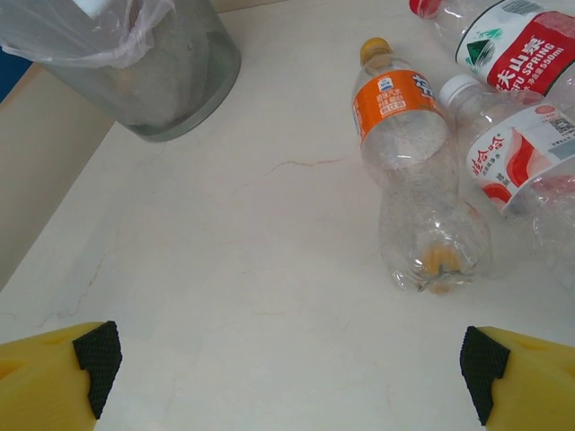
### Depth reading at the red-labelled bottle located at (512,40)?
27.5 cm.

### Which is the more faraway one, the orange-labelled bottle located at (409,171) or point (16,219)?
Point (16,219).

### Who's closer to the camera, point (172,148) or the white-capped bottle located at (521,148)?
The white-capped bottle located at (521,148).

### depth of point (42,20)
34.0 cm.

### How far from the camera would you say point (31,305) is?
49.3 cm.

### What's the extra depth of point (264,265) beyond point (535,140)?
12.5 cm.

